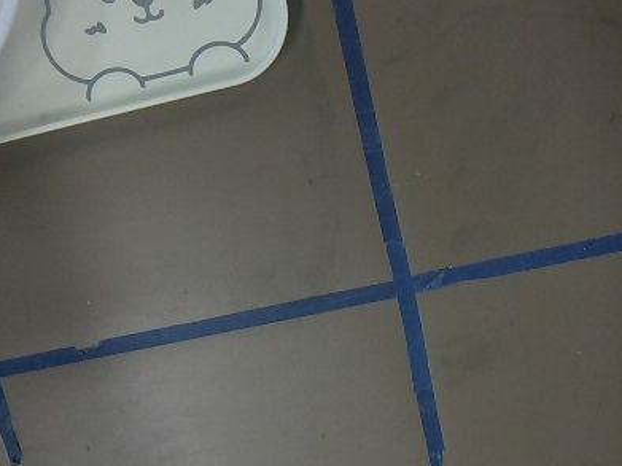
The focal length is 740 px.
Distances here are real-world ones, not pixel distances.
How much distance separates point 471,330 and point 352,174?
109 mm

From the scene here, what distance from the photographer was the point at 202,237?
409 mm

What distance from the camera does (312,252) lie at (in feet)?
1.328

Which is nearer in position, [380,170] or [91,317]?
[380,170]

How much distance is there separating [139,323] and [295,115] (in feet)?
0.477

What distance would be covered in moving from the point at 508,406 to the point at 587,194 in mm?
126

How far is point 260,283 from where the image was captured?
0.410m

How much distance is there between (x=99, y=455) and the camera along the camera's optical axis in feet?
1.425

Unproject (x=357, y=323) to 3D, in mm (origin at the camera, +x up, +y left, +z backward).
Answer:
(-51, -26, -409)

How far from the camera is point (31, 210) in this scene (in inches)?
16.32

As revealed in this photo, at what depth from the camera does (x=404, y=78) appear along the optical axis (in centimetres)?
38.4

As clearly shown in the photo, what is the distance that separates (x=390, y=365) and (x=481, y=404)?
57 mm

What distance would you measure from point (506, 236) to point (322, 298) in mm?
106

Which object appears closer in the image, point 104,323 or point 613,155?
point 613,155

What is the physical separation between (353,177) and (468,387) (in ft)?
0.443

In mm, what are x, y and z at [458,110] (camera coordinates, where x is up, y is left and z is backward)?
(64, -77, -384)

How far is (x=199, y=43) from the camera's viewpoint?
389mm

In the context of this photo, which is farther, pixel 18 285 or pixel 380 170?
pixel 18 285

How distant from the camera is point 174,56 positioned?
0.392 m

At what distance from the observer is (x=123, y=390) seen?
42.7 cm

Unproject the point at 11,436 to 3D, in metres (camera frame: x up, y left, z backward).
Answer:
(-0.119, 0.174, -0.437)
